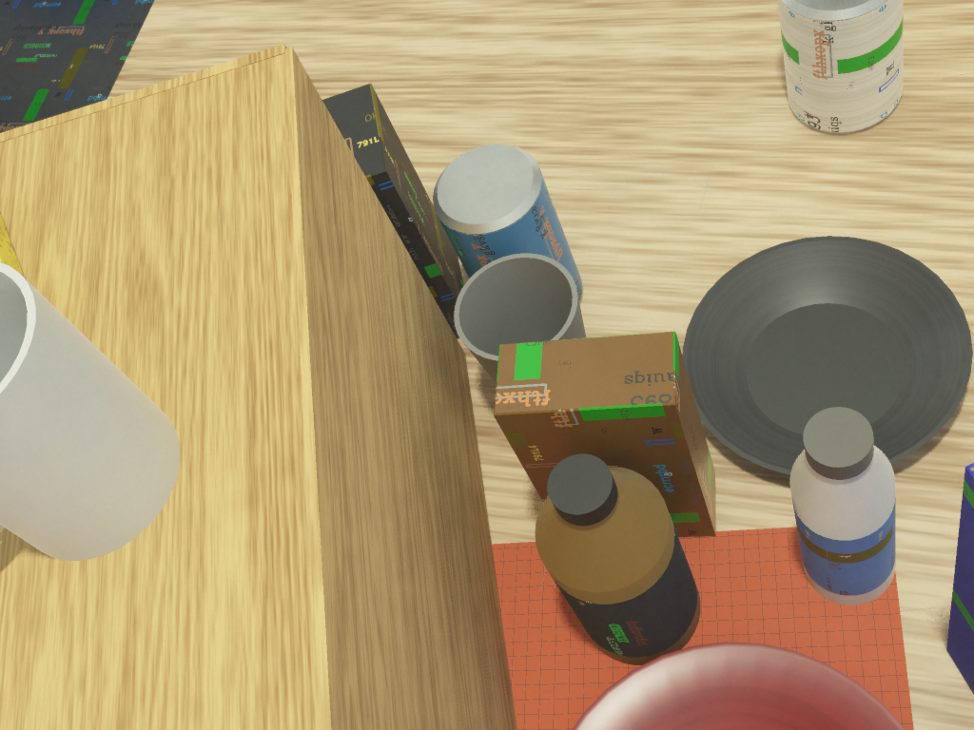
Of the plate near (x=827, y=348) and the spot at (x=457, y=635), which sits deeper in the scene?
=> It would be the plate near (x=827, y=348).
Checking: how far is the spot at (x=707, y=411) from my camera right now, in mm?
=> Close to 724 mm.
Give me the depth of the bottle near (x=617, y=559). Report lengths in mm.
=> 577 mm or so.
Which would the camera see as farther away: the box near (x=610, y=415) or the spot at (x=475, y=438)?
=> I'd go with the spot at (x=475, y=438).
